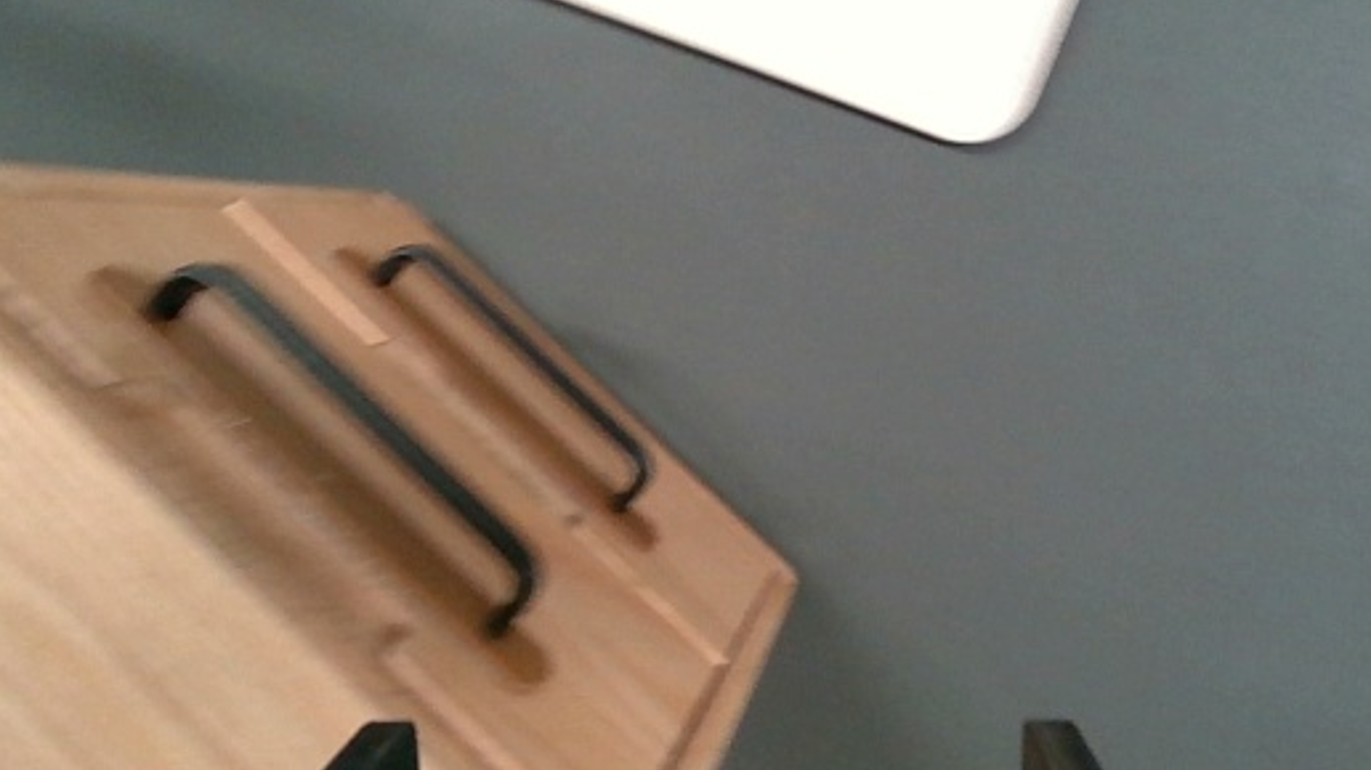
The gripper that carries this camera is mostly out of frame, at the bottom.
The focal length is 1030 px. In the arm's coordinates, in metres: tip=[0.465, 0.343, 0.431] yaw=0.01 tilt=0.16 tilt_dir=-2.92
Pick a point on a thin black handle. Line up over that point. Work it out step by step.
Thin black handle: at (192, 280)
Spot straight below the gripper: (882, 355)
Gap right in the picture: about -0.221 m
Gap up in the picture: about 0.063 m
Picture right, in the arm's axes = (cos(yaw), sin(yaw)) = (cos(0.01), sin(0.01)) = (1.000, 0.010)
Picture up, in the arm's axes = (-sin(yaw), cos(yaw)) = (-0.010, 1.000)
Move = gap right * picture right + gap up * picture up = -0.221 * (1.000, 0.010) + 0.063 * (-0.010, 1.000) = (-0.222, 0.061) m
Goal = tip + move = (0.465, 0.343) + (-0.222, 0.061) = (0.243, 0.404) m
Length of the move = sqrt((-0.222)^2 + 0.061^2) = 0.230 m
Lined up before the move (within 0.02 m)? 0.230 >= 0.02, so no
